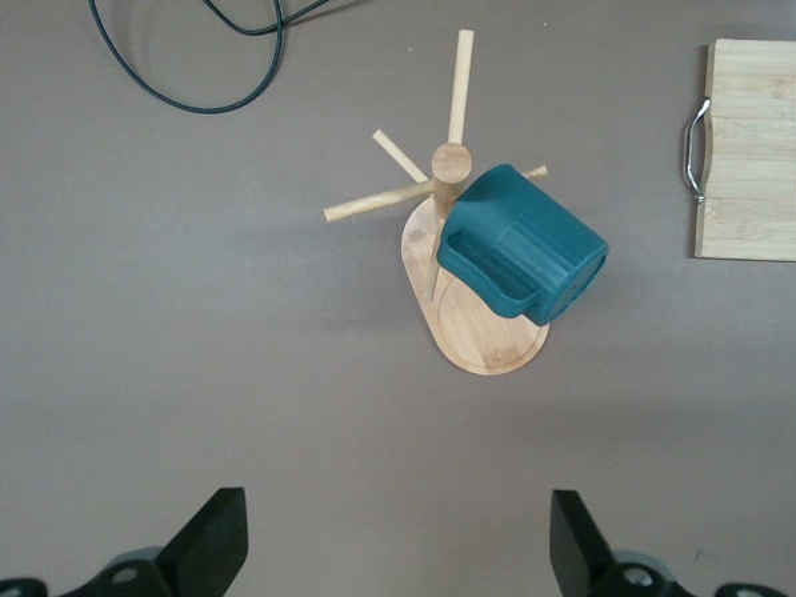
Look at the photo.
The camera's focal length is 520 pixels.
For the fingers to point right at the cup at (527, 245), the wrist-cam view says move up.
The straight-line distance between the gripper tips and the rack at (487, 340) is 43.9 cm.
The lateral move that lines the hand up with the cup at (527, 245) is 7.3 cm right.
